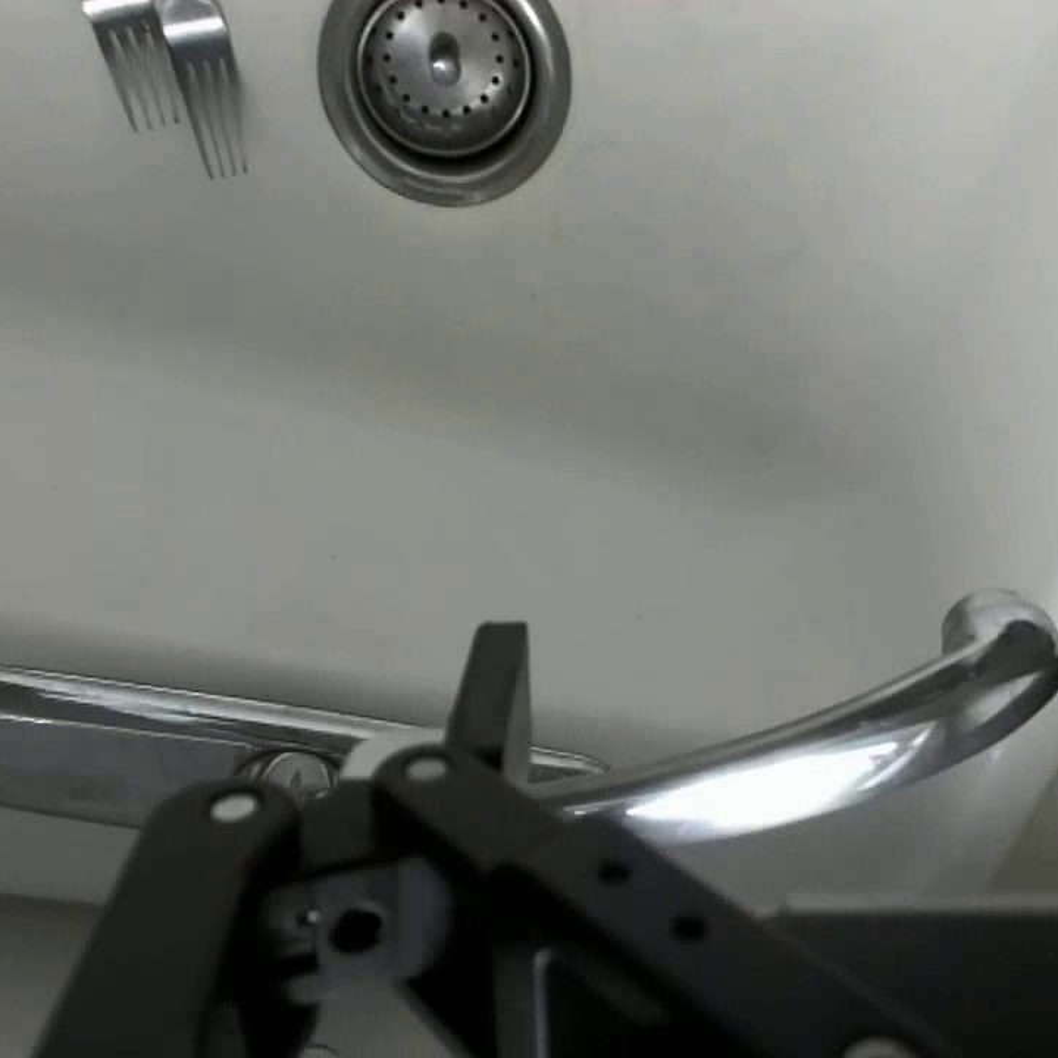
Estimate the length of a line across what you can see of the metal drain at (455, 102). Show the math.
Real size ≈ 11.2 cm
Endpoints: (325, 102), (567, 102)
Size in the image = 567 - 325 = 242 px
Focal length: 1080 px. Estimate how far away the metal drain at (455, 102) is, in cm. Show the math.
Depth = focal length × real size / size in the image = 1080 × 11.2 / 242 = 50.0 cm
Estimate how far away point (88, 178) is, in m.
0.49
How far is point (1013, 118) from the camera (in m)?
0.52
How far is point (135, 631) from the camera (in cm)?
39.8
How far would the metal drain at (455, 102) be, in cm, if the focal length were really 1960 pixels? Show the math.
Depth = focal length × real size / size in the image = 1960 × 11.2 / 242 = 90.7 cm
